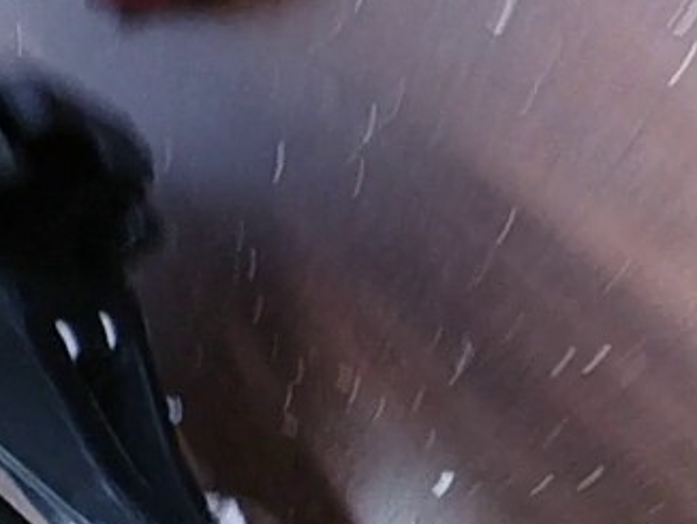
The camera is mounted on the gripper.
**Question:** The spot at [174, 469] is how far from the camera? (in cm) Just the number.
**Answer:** 14.2

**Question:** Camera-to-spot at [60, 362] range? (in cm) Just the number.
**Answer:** 11.6

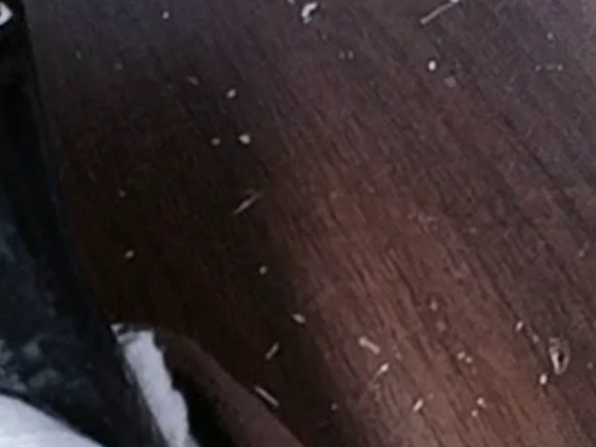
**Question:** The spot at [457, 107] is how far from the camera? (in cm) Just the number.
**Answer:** 12.3

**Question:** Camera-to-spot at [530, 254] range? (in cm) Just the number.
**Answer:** 11.3

